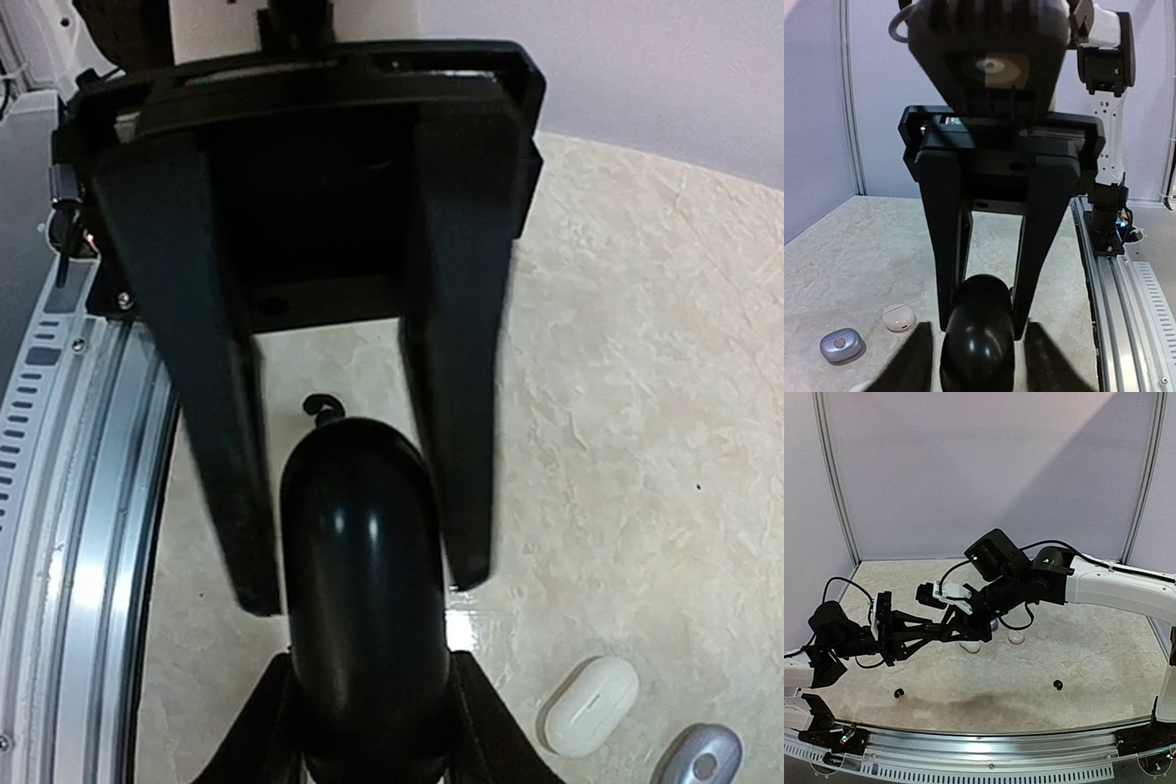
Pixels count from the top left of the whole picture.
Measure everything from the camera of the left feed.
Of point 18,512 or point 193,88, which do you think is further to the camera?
point 18,512

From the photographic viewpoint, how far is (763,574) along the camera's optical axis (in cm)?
33.2

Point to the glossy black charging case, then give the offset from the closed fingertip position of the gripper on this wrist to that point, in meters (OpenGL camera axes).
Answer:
(356, 564), offset (-0.002, 0.029, 0.021)

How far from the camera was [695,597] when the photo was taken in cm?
32.2

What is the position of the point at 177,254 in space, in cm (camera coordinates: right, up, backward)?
(-3.3, 2.2, -8.1)

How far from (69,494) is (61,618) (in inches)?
3.14

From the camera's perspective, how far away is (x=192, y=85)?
3.62 inches

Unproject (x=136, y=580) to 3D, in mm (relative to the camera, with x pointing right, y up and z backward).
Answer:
(-151, -113, -295)

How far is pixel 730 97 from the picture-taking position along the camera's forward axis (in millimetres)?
477

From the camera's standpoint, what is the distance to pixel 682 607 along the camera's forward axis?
0.319m

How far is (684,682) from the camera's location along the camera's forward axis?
0.976 ft

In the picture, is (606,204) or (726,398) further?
(606,204)

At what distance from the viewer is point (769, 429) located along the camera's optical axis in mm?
382

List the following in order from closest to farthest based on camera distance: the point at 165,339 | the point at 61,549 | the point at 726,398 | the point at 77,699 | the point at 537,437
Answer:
the point at 165,339 < the point at 77,699 < the point at 61,549 < the point at 537,437 < the point at 726,398

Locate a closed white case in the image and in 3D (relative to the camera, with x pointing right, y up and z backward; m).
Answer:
(590, 706), at (0.115, -0.179, -0.271)

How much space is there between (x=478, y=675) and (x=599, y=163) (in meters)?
0.519

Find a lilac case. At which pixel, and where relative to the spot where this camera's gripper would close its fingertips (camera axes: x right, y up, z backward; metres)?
(698, 754), offset (0.193, -0.169, -0.163)

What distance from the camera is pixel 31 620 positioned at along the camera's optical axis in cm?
27.4

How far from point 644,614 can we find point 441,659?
0.306 meters

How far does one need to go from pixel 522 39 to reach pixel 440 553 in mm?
540
